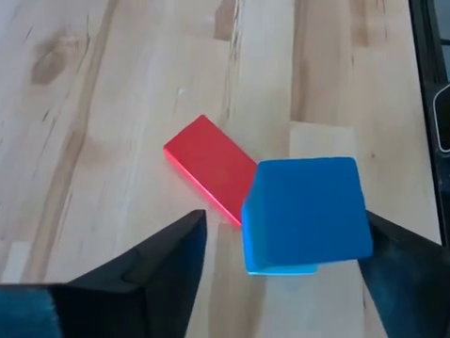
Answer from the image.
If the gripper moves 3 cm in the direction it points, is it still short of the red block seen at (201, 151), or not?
Yes.
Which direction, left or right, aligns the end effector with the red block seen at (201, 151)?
Left.
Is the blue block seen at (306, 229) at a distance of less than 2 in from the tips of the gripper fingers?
Yes.
